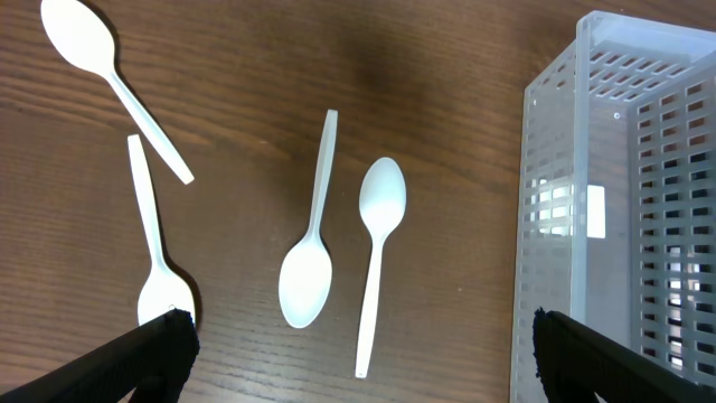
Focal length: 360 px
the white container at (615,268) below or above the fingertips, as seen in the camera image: Above.
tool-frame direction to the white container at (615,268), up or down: Down.
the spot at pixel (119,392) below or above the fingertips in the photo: Below.
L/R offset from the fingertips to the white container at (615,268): 0.218 m to the right.
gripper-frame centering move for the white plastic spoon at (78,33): 0.216 m to the left, 0.068 m up.
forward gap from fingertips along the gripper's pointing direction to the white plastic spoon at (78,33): 0.232 m.
